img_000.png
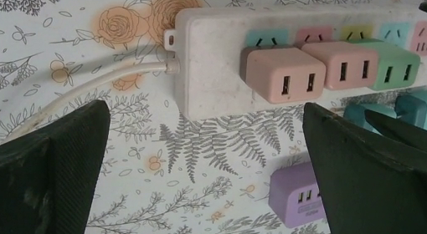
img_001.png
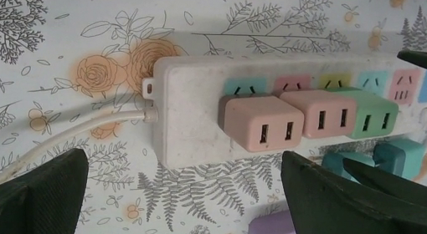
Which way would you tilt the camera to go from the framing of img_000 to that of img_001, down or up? up
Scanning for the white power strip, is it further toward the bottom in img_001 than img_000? yes
